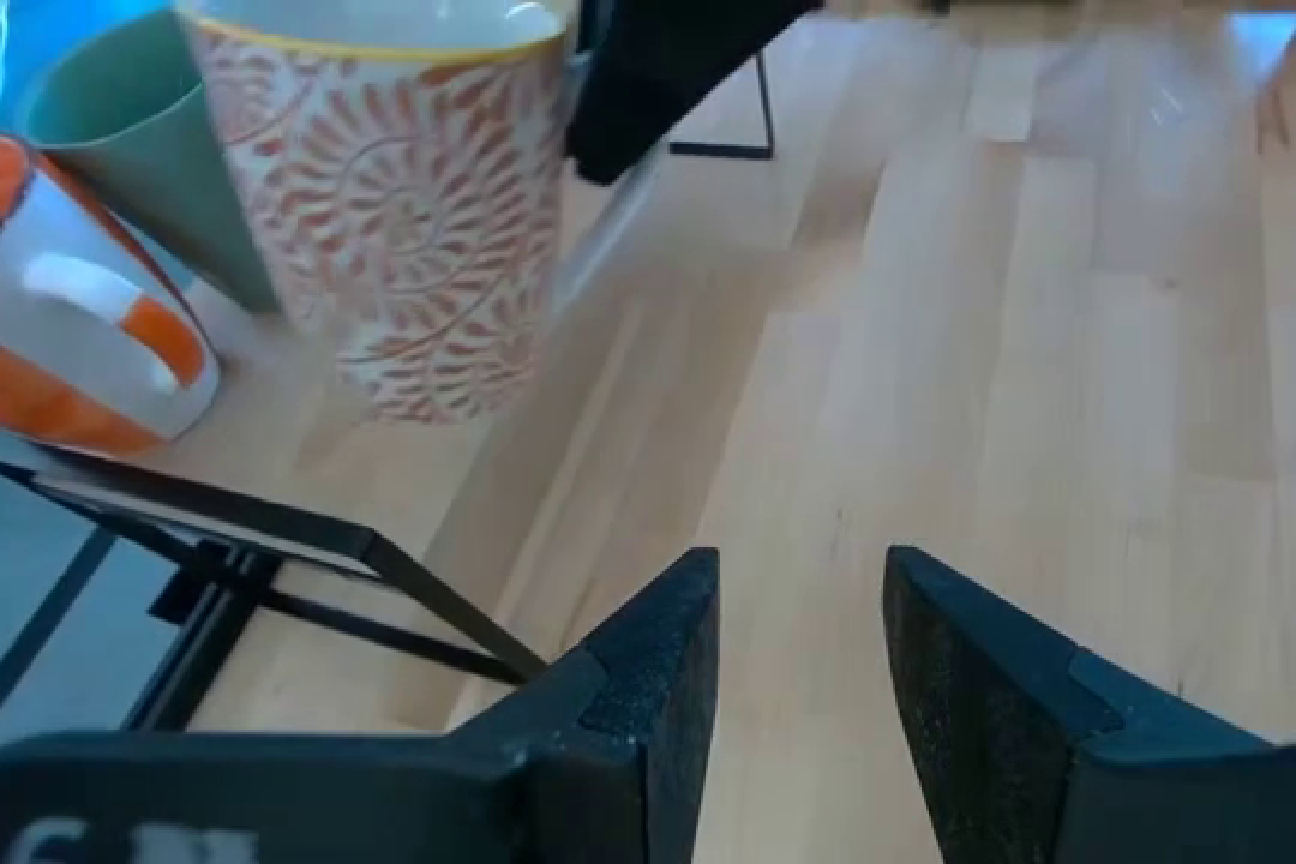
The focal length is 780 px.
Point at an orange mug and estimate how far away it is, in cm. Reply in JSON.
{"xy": [82, 356], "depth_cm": 27.2}
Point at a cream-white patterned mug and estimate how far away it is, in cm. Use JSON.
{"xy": [380, 99], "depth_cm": 16.5}
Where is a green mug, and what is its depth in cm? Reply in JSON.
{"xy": [130, 154], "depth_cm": 27.7}
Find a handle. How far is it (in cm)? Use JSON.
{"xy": [61, 277], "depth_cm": 25.3}
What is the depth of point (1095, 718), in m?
0.061
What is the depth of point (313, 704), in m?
0.411
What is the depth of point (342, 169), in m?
0.177
